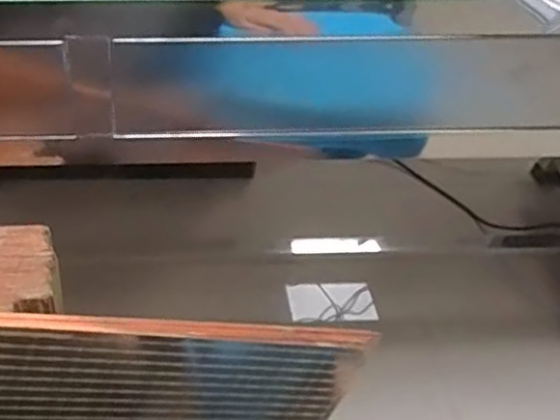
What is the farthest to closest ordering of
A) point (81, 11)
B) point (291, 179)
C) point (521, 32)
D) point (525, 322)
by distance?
1. point (291, 179)
2. point (525, 322)
3. point (521, 32)
4. point (81, 11)

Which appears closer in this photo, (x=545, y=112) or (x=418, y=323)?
(x=545, y=112)

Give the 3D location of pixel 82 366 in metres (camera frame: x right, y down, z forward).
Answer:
(-0.142, 0.111, 0.461)

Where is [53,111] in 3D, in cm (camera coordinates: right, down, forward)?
(-17.8, -7.8, 49.2)

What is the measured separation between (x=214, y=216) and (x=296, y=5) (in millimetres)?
847

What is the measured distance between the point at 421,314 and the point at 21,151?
919 mm

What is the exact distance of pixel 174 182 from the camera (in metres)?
1.371

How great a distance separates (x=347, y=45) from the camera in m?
0.489

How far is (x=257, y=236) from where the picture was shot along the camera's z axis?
4.054 ft

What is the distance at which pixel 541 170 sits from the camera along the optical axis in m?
1.517

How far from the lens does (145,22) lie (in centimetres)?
43.1

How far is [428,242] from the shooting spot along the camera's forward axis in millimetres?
1260

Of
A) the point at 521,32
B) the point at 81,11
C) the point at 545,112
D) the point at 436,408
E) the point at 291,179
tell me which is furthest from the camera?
the point at 291,179

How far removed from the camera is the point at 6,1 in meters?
0.401

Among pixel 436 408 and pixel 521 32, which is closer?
pixel 521 32

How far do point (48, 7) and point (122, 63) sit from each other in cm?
6.6

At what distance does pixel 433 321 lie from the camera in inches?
49.66

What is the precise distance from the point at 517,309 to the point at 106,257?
28.35 inches

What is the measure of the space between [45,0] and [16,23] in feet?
0.096

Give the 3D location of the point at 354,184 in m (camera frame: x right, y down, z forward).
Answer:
(0.142, -0.054, 1.380)

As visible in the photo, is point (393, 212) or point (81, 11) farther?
point (393, 212)

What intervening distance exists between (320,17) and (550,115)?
0.214 m

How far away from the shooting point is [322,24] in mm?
467
